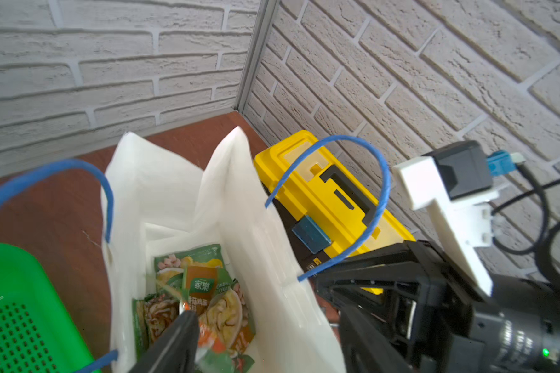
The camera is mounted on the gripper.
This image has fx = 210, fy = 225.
From the tips of the fingers, how far forward along the approach axis is the green perforated plastic basket at (28, 341)? Roughly is fine. Answer: Estimated 10 centimeters.
How big a vertical shift, in the gripper's frame, aims the gripper at the green perforated plastic basket at (28, 341)? Roughly is fine. Answer: Nudge it 19 centimeters down.
